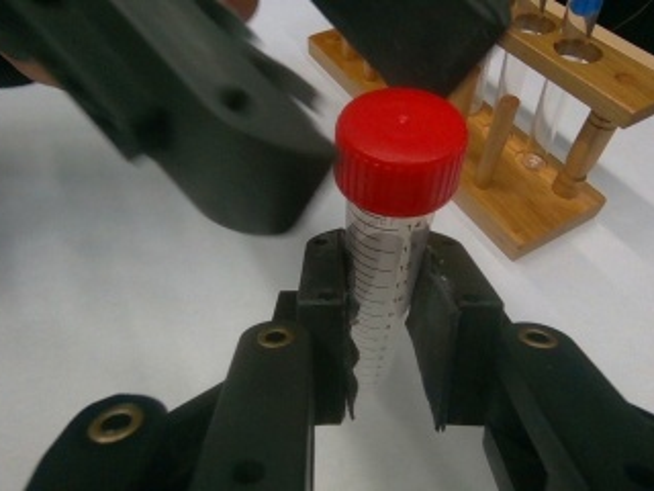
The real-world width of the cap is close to 0.6 inches.
